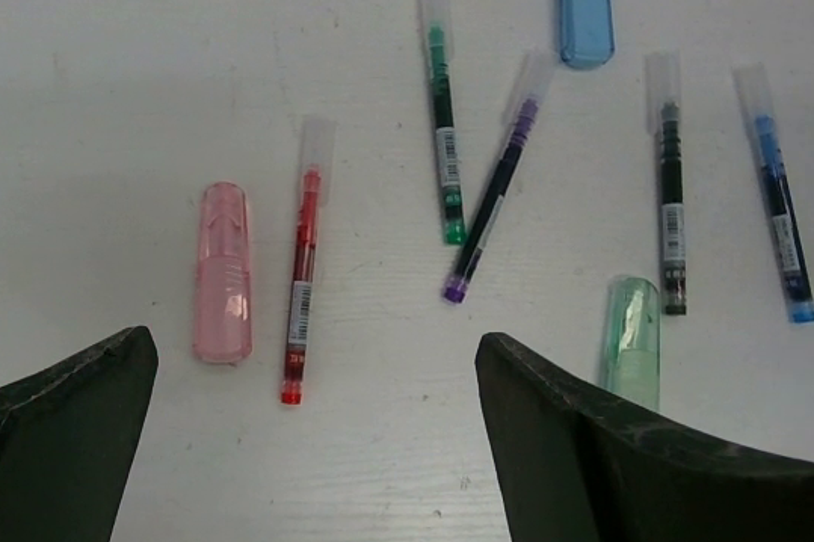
How wide do my fingers need to spread to hold the pink-capped marker at (222, 280) in cm? Answer: About 2.4 cm.
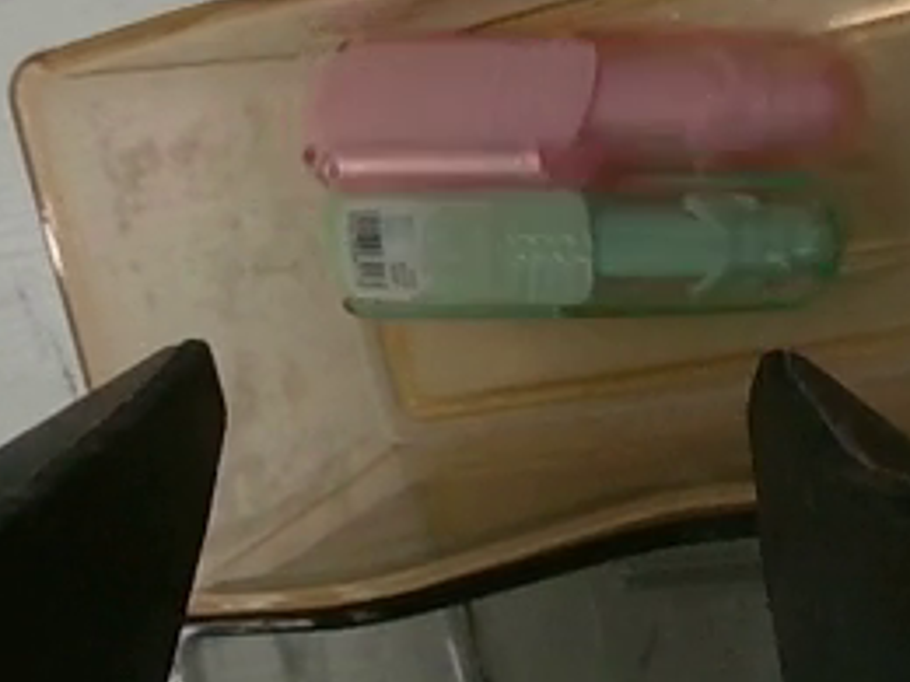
How wide do my fingers need to spread to hold the green pen in cm? Answer: About 1.8 cm.
